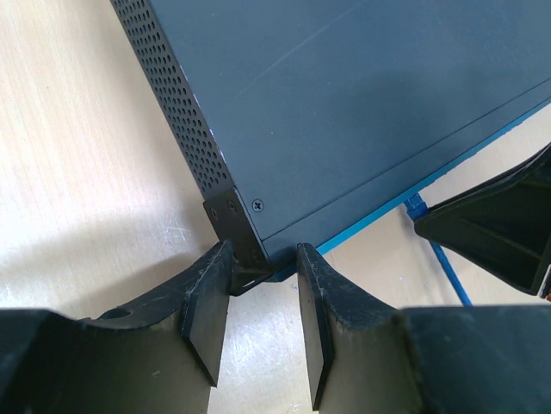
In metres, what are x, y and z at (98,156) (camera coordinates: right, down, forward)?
(-0.082, -0.025, 0.153)

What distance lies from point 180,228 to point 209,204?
2.0cm

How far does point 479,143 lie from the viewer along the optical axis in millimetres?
234

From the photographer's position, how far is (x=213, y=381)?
106 millimetres

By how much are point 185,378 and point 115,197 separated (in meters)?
0.105

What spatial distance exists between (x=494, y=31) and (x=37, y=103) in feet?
1.044

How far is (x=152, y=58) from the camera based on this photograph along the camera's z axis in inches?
5.89

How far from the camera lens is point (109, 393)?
50mm

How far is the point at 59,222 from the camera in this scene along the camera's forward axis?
14.2 cm

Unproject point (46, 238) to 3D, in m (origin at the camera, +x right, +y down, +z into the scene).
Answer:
(-0.097, 0.011, 0.139)

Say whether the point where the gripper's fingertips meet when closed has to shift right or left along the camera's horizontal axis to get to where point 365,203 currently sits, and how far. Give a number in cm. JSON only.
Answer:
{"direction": "right", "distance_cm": 5.1}

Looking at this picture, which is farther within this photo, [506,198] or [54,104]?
[506,198]

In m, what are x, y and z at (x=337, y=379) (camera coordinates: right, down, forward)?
(0.011, 0.031, 0.062)

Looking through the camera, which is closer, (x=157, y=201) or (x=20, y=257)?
(x=20, y=257)

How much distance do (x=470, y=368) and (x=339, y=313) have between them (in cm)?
4.1

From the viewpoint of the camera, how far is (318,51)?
174 millimetres

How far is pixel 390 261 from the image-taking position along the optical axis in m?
0.237

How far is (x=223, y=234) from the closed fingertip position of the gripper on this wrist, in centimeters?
2.5

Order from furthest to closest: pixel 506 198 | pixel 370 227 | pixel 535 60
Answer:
1. pixel 535 60
2. pixel 370 227
3. pixel 506 198

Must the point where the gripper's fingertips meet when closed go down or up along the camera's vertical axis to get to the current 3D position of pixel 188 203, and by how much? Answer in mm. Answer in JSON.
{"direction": "up", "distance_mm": 20}

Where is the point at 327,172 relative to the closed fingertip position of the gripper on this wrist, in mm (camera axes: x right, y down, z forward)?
(30, -35, 16)

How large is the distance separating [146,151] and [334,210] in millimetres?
96

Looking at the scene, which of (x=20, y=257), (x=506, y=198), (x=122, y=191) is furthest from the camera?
(x=506, y=198)

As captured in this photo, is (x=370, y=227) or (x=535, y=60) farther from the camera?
(x=535, y=60)

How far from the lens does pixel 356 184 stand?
0.568ft

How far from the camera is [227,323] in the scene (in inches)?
6.81

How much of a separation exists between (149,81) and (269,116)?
0.208ft
